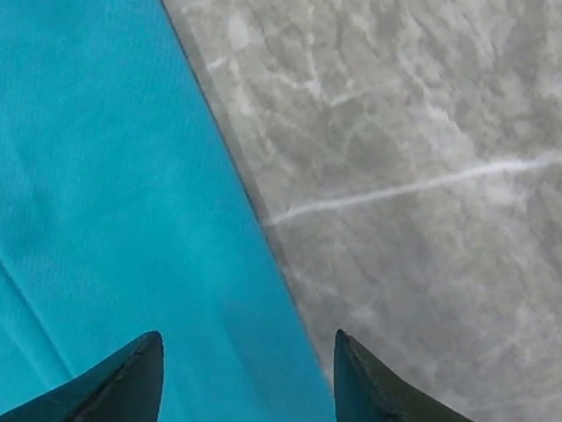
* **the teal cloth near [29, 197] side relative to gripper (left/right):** left
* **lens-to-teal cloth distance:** 16.7 cm
